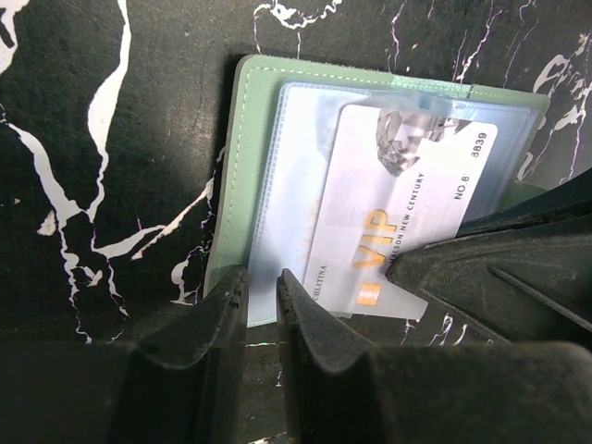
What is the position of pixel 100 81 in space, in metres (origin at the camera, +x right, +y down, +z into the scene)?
(-0.050, -0.036, 0.099)

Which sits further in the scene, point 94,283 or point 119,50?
point 94,283

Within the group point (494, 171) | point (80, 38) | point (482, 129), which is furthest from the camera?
point (494, 171)

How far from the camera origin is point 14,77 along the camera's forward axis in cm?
8.9

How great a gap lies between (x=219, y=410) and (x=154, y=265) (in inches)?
2.56

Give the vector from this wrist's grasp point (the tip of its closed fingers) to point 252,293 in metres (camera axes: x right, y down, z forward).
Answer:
(-0.004, 0.009, 0.009)

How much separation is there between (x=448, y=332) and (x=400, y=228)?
138mm

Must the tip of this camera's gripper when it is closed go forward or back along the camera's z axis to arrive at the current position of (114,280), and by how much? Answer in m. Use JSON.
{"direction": "back", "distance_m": 0.022}

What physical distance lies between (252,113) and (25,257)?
79mm

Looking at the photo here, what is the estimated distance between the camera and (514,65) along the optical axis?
0.18m

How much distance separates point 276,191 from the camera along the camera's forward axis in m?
0.14

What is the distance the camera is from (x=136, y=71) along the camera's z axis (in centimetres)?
10.2

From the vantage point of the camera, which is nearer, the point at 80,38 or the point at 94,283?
the point at 80,38

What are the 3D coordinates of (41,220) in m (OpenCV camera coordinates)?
(-0.071, 0.000, 0.106)

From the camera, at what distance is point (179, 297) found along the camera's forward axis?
0.468 feet

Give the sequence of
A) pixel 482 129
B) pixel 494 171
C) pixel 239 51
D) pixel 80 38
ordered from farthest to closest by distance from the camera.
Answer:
pixel 494 171 > pixel 482 129 > pixel 239 51 > pixel 80 38

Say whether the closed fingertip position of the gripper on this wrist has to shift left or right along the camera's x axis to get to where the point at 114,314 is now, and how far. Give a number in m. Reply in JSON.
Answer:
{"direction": "left", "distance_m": 0.049}

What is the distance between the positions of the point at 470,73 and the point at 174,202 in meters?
0.13

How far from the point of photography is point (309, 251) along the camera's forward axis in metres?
0.16

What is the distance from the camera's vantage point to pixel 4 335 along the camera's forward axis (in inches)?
4.54

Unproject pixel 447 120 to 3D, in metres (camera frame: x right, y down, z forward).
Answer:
(0.052, -0.035, 0.143)

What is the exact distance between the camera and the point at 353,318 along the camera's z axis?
0.20 m

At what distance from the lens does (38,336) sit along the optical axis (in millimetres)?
121

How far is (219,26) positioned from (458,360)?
0.342 feet

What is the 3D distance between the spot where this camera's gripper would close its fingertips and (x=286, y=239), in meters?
0.02

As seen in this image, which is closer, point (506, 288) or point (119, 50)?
point (119, 50)

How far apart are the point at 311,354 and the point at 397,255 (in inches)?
4.23
